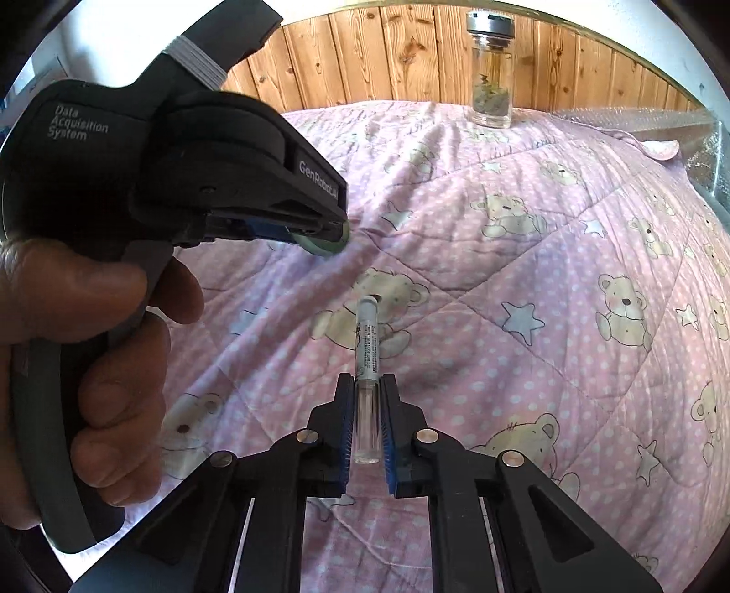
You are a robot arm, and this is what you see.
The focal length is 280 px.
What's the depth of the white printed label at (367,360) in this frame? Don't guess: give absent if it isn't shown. The estimated depth of the white printed label at (367,360) from the camera is 126 mm.
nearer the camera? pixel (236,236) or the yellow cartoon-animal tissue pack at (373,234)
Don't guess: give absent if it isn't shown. absent
